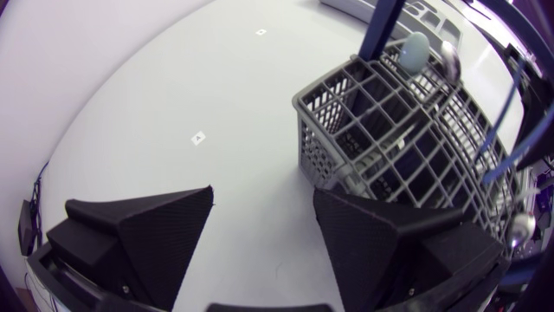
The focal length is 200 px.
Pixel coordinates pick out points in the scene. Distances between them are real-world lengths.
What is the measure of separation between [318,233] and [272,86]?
0.20 metres

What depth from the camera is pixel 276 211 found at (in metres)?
0.20

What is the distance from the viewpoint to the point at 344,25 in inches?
12.64

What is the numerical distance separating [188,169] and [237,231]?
101mm

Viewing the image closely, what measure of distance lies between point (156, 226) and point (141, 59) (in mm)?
471

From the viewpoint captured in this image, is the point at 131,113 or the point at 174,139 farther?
the point at 131,113

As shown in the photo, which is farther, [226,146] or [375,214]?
[226,146]

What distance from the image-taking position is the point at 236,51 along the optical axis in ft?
1.04

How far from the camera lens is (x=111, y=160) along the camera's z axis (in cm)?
26.0

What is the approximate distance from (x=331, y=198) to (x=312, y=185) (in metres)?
0.13

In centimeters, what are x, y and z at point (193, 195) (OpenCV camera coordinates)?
(-3.5, 2.5, 8.3)

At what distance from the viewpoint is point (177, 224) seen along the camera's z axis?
0.07 m

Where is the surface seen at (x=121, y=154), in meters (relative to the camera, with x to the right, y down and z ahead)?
(-0.247, 0.022, 0.261)

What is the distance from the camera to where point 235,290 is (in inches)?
6.56

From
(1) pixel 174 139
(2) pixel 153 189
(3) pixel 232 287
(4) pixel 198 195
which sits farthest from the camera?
(1) pixel 174 139

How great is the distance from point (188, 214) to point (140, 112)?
11.81 inches

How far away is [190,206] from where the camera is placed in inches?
3.12

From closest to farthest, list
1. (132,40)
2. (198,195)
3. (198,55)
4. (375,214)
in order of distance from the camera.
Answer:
1. (375,214)
2. (198,195)
3. (198,55)
4. (132,40)

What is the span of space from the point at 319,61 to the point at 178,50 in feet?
0.94

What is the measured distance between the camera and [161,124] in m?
0.27

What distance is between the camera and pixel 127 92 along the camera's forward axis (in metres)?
0.33

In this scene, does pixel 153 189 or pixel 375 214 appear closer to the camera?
pixel 375 214

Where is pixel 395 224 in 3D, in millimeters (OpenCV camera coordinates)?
(33, 22, 40)
